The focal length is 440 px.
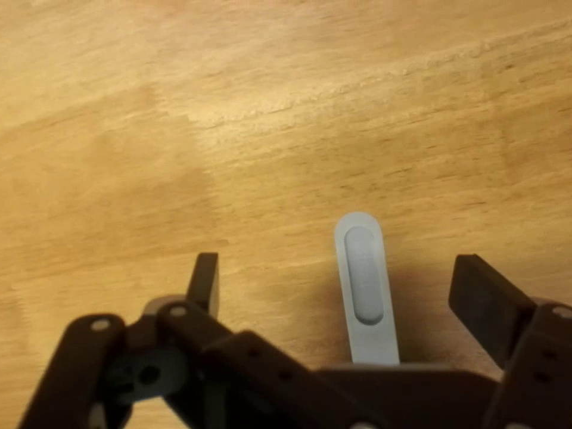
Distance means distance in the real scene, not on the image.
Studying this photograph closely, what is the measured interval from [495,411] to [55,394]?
0.080 metres

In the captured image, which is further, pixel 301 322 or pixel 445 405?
pixel 301 322

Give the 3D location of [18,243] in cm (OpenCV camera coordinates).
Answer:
(-17.1, 1.8, 26.7)

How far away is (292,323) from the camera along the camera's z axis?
0.250 metres

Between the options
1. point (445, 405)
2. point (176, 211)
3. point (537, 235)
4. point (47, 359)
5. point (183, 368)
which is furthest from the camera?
point (47, 359)

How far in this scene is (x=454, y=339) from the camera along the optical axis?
0.782 feet

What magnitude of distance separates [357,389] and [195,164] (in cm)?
17.5

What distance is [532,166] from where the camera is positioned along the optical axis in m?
0.216

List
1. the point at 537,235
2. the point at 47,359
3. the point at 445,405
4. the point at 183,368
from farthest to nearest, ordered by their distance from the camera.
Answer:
the point at 47,359
the point at 537,235
the point at 183,368
the point at 445,405

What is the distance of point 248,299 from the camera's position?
25.1cm

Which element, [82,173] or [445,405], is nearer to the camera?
[445,405]

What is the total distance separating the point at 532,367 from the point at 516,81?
0.160m

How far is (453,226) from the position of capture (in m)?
0.227

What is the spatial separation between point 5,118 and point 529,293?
30.6 cm

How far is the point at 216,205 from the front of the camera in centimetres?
24.3

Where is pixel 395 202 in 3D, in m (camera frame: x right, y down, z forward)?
(0.056, -0.006, 0.228)

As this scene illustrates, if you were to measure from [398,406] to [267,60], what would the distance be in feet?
0.597

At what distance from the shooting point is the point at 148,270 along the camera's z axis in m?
0.257

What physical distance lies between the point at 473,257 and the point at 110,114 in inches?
7.78

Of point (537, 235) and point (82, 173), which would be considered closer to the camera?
point (537, 235)

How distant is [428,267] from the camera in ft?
0.764

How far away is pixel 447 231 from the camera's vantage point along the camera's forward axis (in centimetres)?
22.8

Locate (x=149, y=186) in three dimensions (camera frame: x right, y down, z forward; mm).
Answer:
(-79, -16, 246)
